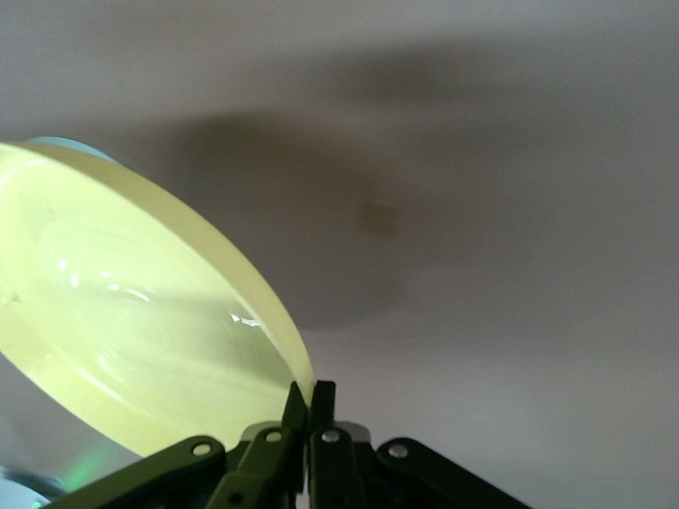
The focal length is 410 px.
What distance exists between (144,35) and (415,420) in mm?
396

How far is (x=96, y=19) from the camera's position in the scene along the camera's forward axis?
280 millimetres

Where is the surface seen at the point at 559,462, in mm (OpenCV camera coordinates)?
(207, 197, 387)

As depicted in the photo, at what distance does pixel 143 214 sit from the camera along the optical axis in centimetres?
11.4

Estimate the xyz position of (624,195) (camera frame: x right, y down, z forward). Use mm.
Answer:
(179, -38, 258)

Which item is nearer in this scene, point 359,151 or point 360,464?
point 360,464

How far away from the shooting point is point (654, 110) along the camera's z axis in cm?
23.2

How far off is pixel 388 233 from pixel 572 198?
0.409ft

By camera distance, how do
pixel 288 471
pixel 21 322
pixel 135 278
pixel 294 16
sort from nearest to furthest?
pixel 288 471 < pixel 135 278 < pixel 21 322 < pixel 294 16

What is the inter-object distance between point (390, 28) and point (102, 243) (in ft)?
0.648

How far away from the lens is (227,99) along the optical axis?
287mm

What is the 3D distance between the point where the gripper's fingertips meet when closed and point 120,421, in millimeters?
111

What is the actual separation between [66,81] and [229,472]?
333mm

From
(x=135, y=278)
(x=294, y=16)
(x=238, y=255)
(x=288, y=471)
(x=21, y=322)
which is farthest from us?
(x=294, y=16)

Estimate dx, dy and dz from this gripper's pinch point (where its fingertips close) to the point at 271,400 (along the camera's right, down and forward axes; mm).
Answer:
(-20, 3, 15)

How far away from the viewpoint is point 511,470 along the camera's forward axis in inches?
16.04

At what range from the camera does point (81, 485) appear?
1.845 ft

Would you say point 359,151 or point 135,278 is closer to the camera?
point 135,278

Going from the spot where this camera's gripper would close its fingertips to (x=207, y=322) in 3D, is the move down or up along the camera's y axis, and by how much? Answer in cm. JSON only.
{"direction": "up", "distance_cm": 3.2}

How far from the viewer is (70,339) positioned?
197 mm

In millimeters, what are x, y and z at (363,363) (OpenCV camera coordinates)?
(20, 99, 381)

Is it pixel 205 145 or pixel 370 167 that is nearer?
pixel 370 167

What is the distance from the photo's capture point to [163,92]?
296mm

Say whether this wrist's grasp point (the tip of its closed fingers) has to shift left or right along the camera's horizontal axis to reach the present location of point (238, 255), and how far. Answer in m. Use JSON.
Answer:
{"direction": "left", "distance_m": 0.022}

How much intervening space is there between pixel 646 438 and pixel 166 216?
422 millimetres

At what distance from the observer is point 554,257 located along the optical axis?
28.8cm

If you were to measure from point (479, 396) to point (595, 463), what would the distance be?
130 mm
